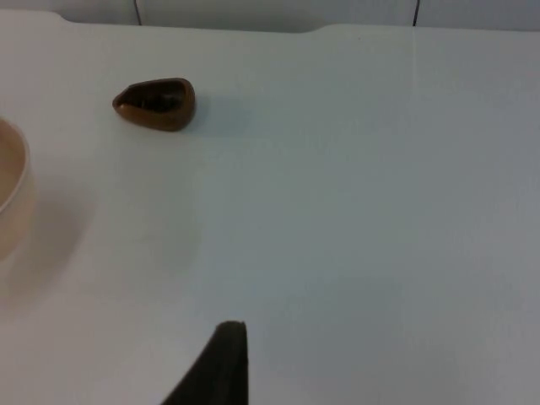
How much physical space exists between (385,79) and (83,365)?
1.539 feet

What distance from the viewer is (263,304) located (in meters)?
0.439

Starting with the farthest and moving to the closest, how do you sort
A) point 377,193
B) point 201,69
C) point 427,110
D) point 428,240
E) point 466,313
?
point 201,69 > point 427,110 > point 377,193 > point 428,240 > point 466,313

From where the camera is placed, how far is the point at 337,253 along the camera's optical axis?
471 millimetres

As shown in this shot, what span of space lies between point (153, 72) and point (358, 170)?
12.08 inches

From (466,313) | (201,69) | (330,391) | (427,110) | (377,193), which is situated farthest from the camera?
(201,69)

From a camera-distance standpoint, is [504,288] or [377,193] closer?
[504,288]

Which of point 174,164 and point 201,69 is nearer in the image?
point 174,164

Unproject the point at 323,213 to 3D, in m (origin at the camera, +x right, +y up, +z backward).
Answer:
(0.054, 0.004, -0.503)

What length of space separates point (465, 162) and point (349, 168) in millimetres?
120

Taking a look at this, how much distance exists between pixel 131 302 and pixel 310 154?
0.244 m

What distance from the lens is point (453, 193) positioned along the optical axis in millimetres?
514

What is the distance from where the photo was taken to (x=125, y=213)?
511 millimetres

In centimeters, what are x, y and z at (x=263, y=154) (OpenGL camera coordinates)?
(-0.6, 6.8, -56.0)

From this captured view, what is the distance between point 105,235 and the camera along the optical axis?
1.621 feet

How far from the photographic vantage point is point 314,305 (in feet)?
1.434

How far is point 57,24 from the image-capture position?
0.749m

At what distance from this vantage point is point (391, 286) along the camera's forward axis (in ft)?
1.465

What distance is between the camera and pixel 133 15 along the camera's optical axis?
0.754m

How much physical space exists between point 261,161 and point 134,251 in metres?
0.165

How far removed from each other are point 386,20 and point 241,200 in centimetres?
37.5

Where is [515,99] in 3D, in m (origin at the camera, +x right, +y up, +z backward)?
(0.287, 0.138, -0.606)

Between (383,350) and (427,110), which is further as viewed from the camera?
(427,110)
